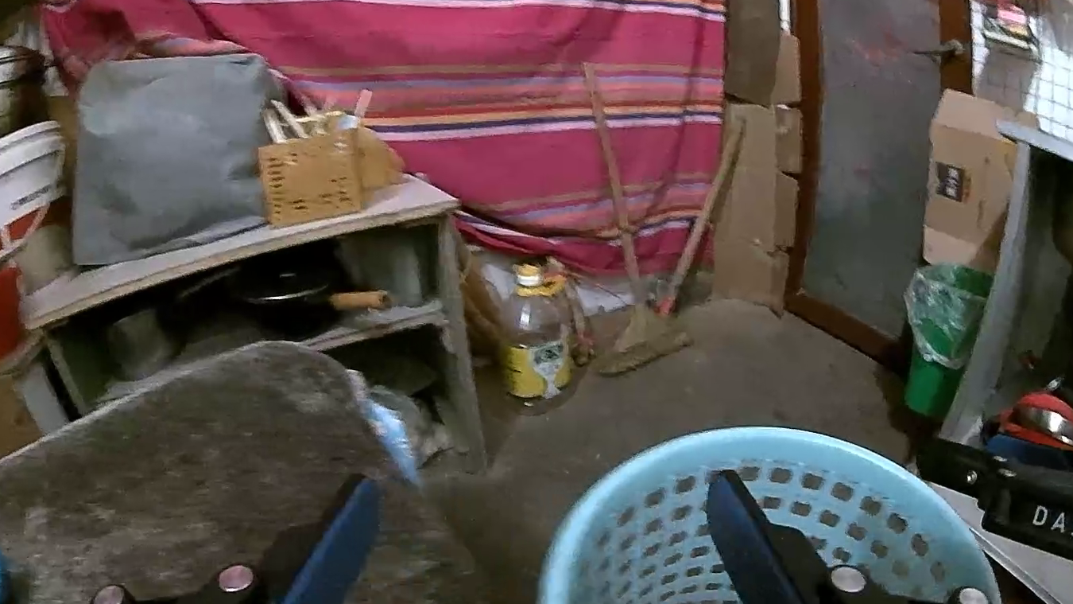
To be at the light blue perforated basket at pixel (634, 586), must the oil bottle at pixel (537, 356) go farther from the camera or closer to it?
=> Closer.
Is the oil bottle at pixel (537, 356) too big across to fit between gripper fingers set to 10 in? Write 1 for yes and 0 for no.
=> 0
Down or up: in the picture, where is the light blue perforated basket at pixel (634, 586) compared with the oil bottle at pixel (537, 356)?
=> Down.
